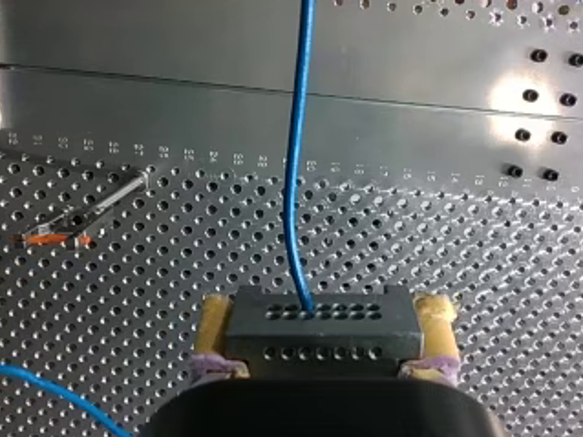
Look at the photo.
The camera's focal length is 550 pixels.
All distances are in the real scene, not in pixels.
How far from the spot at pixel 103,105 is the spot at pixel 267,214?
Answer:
15.5 cm
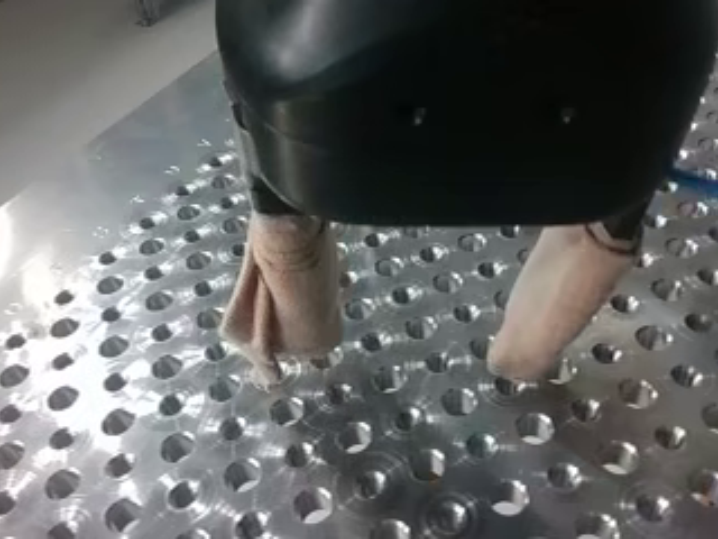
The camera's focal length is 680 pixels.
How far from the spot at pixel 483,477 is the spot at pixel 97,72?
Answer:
204.3 cm
